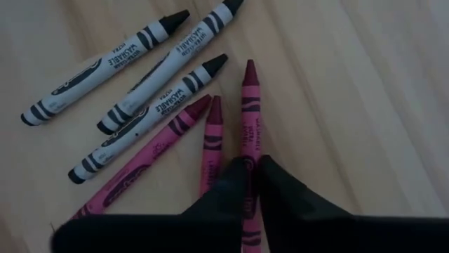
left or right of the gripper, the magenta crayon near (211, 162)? left
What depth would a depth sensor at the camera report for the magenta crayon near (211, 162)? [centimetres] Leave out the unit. 10
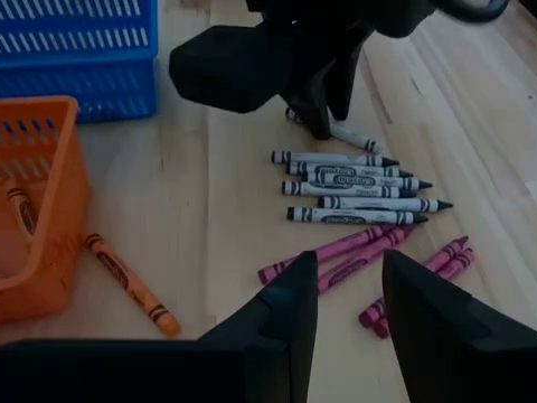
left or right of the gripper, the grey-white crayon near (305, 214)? left
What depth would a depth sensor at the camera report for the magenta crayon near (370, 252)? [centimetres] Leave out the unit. 22
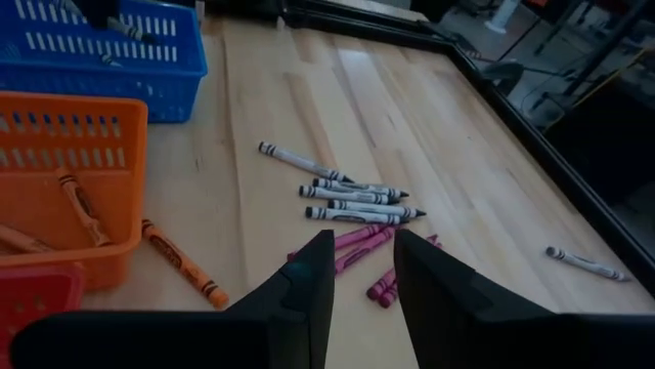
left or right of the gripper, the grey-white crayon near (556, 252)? right
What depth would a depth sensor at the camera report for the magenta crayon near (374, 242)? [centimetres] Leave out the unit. 26
